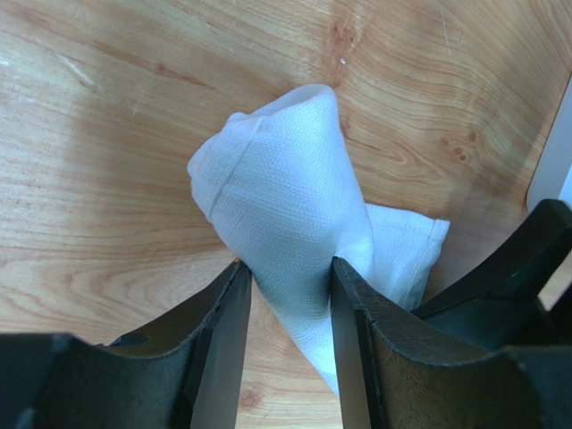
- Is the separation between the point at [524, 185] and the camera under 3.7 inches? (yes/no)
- no
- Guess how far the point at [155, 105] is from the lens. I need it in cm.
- 13.2 centimetres
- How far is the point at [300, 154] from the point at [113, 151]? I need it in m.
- 0.063 metres
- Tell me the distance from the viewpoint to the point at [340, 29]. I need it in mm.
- 149 millimetres
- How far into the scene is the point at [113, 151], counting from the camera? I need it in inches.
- 5.2 inches
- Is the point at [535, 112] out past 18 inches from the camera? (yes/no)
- no
